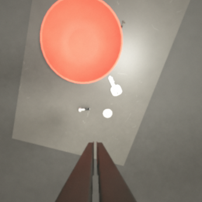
Operator: Am I right that the bowl at x=81, y=38 is closer to the camera than pixel x=125, y=163, or not?
Options: No | Yes
Robot: Yes
Operator: Quick one: depth of the bolt at x=83, y=109?
Options: 223 millimeters | 77 millimeters | 131 millimeters | 379 millimeters
Robot: 379 millimeters
Operator: Camera distance of the coin at x=107, y=112?
Options: 390 millimeters | 198 millimeters
Robot: 390 millimeters
Operator: Give me the range from the camera to the key at x=114, y=87.
Options: 88 millimeters | 374 millimeters | 181 millimeters
Robot: 374 millimeters
Operator: Guess how far pixel x=201, y=119 is from the lens.
Options: 613 millimeters | 406 millimeters
Robot: 406 millimeters
Operator: What's the range from the camera to pixel x=45, y=164?
Options: 423 millimeters | 884 millimeters
Robot: 423 millimeters
Operator: how far away is pixel x=88, y=55 from the camera in this shot
Options: 356 millimeters | 176 millimeters
Robot: 356 millimeters
